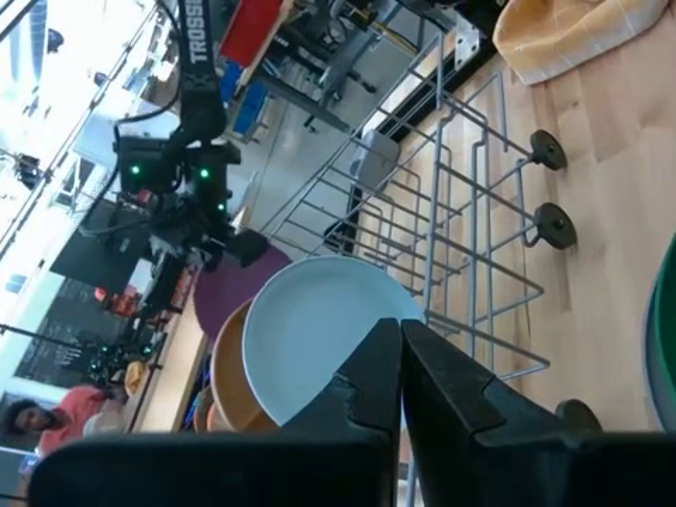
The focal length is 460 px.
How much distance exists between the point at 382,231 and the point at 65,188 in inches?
174.27

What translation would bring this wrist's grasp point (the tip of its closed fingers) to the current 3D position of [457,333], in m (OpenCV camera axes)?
(0.113, 0.065, 0.374)

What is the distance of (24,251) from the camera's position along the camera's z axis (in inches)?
152.40

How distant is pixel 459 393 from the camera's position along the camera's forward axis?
67 millimetres

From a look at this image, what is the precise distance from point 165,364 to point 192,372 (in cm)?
62.0

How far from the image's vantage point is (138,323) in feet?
10.14

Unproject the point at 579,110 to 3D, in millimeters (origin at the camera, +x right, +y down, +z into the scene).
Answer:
(249, -148, 458)

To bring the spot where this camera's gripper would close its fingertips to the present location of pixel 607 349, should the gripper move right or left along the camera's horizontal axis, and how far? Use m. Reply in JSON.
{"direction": "right", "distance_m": 0.189}

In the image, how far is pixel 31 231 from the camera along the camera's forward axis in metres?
3.97

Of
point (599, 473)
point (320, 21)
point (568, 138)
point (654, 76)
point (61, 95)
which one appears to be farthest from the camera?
point (61, 95)

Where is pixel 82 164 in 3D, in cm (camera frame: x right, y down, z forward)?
(-242.6, -84.9, 442.8)

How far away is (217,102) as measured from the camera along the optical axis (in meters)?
0.57

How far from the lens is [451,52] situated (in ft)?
2.39

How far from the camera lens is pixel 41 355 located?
318.1 cm

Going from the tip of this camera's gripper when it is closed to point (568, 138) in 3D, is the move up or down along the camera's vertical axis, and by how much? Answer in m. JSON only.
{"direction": "up", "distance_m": 0.138}

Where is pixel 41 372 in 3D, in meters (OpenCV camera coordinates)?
(-2.008, 0.808, 3.152)

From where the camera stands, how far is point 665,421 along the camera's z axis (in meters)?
0.26

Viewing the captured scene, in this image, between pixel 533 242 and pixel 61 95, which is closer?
pixel 533 242

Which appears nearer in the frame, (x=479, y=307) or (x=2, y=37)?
(x=479, y=307)

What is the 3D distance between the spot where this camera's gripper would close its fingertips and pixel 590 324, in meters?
0.31

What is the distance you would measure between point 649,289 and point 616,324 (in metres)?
0.04

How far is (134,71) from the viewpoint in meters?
4.74

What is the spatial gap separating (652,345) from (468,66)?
524mm

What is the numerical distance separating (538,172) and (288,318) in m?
0.30

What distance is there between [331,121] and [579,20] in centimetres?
313.4

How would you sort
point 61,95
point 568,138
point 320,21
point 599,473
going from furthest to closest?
point 61,95 > point 320,21 > point 568,138 > point 599,473
